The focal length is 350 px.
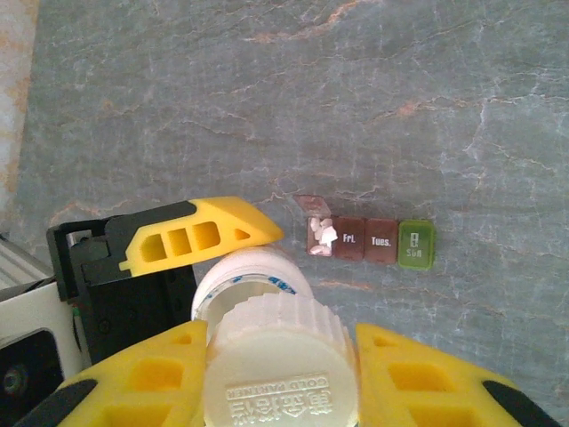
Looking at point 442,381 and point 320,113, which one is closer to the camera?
point 442,381

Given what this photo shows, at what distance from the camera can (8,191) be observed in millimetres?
601

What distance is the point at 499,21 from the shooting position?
273 millimetres

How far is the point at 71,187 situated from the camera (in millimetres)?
501

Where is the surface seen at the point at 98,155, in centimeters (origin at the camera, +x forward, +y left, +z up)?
(47.3, 26.0, 7.6)

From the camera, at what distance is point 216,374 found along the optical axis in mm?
66

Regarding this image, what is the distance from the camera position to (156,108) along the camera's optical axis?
16.65 inches

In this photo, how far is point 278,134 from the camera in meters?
0.36

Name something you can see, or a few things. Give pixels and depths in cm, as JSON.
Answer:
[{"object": "pills", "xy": [319, 236], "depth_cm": 32.8}, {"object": "desk", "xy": [445, 107], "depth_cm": 29.4}, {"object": "containers", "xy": [368, 240], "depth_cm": 30.8}, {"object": "ribbed cap", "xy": [273, 365], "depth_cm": 7.2}]

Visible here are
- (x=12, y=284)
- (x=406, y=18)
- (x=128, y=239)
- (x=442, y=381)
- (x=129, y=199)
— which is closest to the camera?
(x=442, y=381)

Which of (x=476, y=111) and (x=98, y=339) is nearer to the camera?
(x=98, y=339)

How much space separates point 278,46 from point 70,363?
0.32m

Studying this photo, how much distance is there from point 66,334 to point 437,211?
28.0 centimetres

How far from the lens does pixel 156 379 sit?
0.223ft

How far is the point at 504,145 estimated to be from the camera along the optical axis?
27.9 centimetres

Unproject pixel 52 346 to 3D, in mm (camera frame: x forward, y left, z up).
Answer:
(124, 85, -49)

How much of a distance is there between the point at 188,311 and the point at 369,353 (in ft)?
0.47

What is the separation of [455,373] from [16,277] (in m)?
0.71
